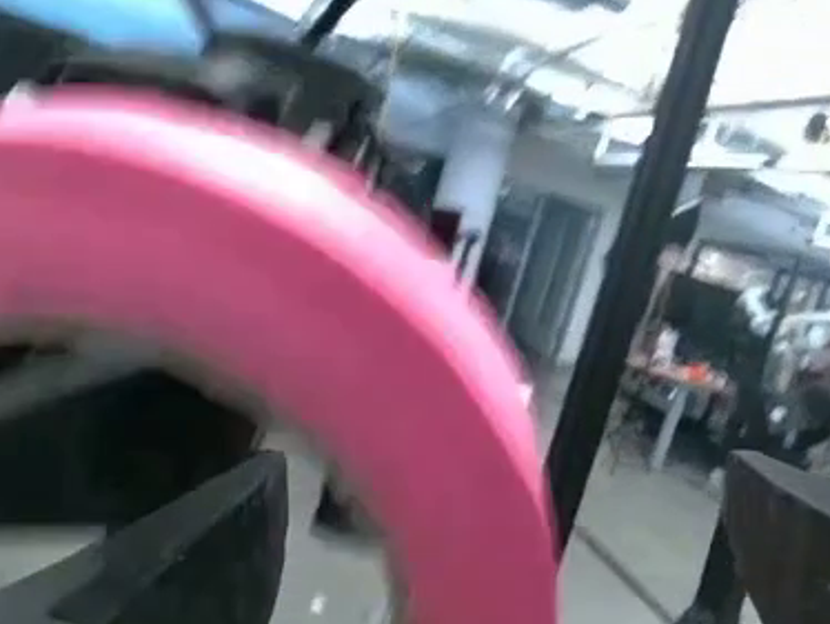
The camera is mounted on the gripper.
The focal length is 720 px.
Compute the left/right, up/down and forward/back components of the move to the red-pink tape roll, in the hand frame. 43 mm left; 45 mm up; 25 mm back
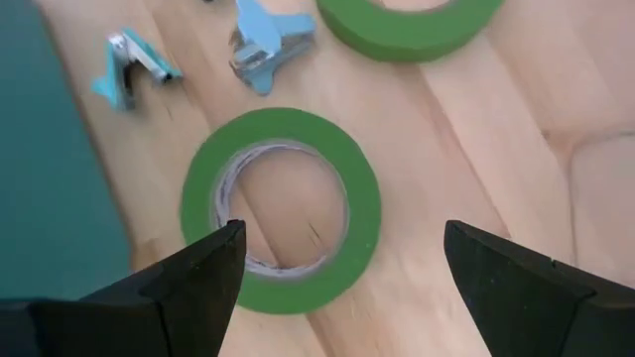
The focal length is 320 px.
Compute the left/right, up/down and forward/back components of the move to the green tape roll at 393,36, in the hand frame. 30 mm right; 71 mm up; 99 mm forward
